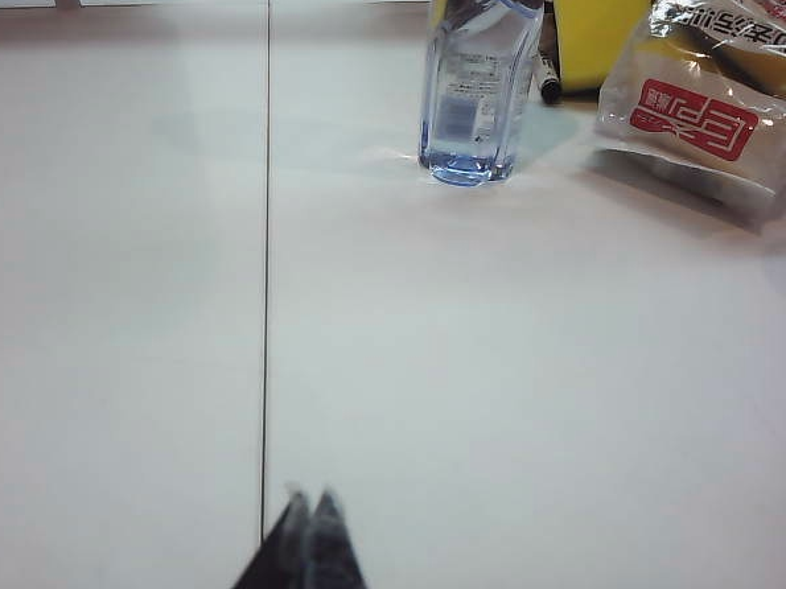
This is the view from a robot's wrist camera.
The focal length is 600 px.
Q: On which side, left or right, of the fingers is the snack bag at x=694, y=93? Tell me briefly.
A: Right, as far as I can tell.
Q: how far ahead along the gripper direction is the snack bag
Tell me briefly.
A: 26.4 centimeters from the fingertips.
